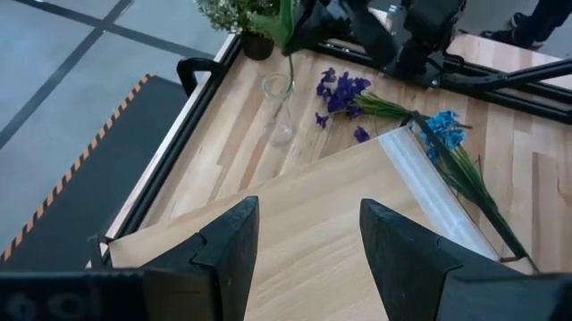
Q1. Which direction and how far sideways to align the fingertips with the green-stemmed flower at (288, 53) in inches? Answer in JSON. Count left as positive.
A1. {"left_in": 0.4}

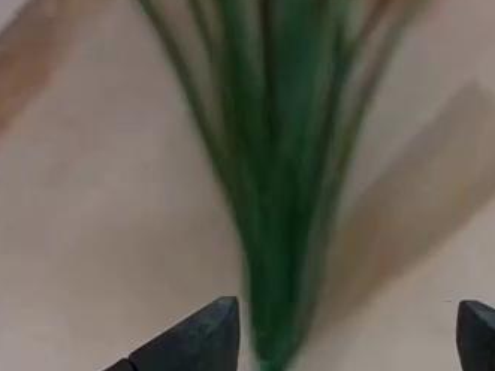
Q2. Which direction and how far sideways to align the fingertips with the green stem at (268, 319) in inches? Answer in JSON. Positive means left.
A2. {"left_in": 0.9}

